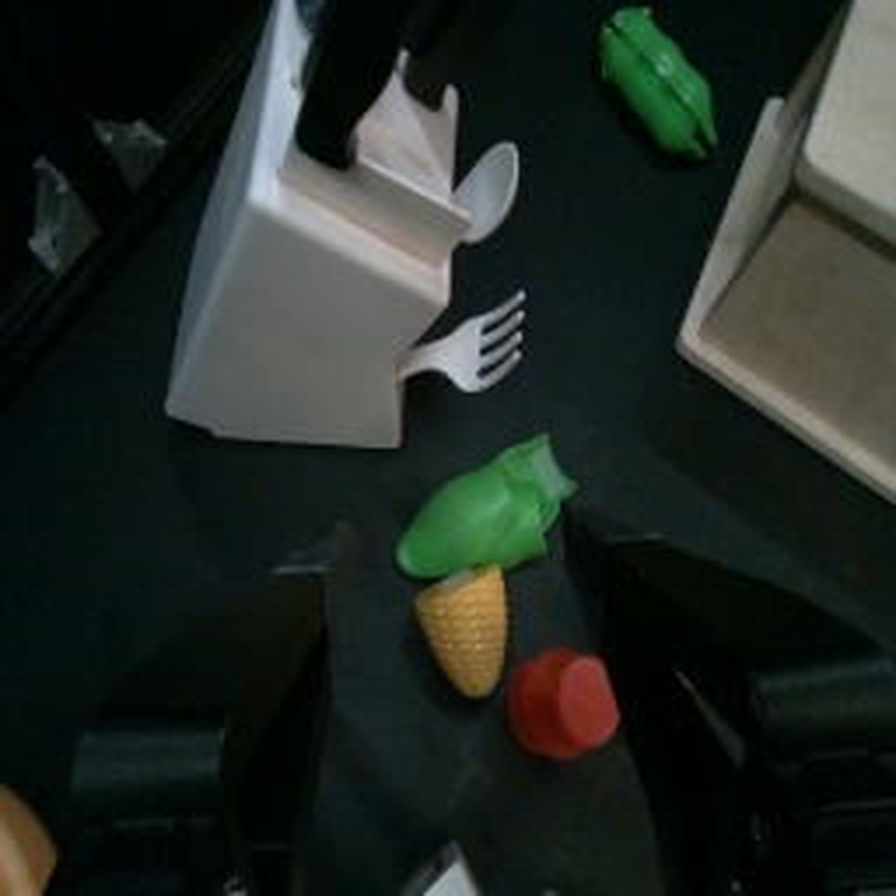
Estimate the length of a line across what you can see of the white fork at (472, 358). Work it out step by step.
Physical size: about 2.3 cm
Edges: (457, 329), (488, 387)
Size in pixels = sqrt((488 - 457)^2 + (387 - 329)^2) = 66 px
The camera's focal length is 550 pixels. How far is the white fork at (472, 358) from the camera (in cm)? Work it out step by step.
Distance from the camera = focal length * physical size / size in pixels = 550 * 2.3 / 66 = 19.2 cm
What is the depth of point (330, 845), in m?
0.22
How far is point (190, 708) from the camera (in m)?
0.07
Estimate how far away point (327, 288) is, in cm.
16.8
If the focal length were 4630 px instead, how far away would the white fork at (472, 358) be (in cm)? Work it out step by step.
Distance from the camera = focal length * physical size / size in pixels = 4630 * 2.3 / 66 = 161.3 cm
